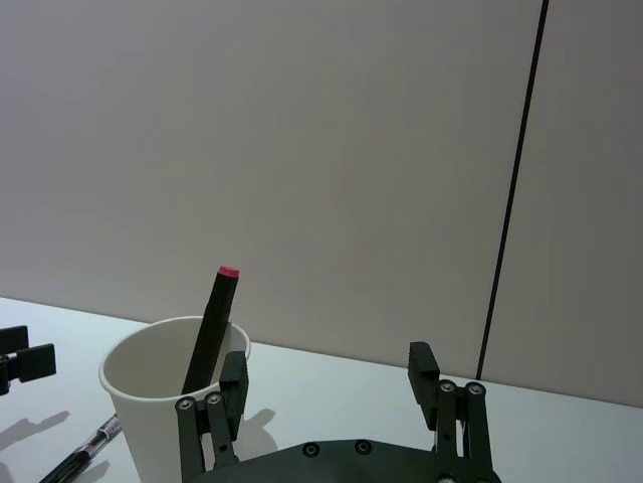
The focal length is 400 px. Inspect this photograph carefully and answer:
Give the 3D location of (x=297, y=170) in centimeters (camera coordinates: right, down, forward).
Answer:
(-2.1, -6.9, 38.3)

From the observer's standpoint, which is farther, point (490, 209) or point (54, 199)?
point (54, 199)

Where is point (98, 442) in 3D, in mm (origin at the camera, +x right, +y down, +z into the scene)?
(-180, 163, 320)

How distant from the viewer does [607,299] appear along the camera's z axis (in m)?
0.35

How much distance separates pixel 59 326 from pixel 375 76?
1.565 feet

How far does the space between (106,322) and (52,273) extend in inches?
4.12

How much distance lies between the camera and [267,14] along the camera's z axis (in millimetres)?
342

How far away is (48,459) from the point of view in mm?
320

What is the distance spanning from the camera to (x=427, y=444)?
33.9cm

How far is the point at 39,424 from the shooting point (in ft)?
1.16

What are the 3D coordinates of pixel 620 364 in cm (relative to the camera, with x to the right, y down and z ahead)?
(27.9, 11.4, 36.3)

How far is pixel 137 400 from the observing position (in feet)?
0.69

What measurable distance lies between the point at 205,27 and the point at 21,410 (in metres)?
0.40

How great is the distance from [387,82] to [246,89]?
13.1cm

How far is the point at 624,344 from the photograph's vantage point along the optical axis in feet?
1.17

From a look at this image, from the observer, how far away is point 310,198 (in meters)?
0.39

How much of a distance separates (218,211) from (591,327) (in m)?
0.38

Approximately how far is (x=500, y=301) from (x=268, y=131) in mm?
274

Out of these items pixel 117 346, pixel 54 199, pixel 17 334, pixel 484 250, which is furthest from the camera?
pixel 54 199

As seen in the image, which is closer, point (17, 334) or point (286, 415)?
point (17, 334)

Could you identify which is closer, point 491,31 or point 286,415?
point 491,31

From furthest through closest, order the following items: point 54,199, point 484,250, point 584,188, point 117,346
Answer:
1. point 54,199
2. point 484,250
3. point 584,188
4. point 117,346

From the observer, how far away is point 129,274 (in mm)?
487
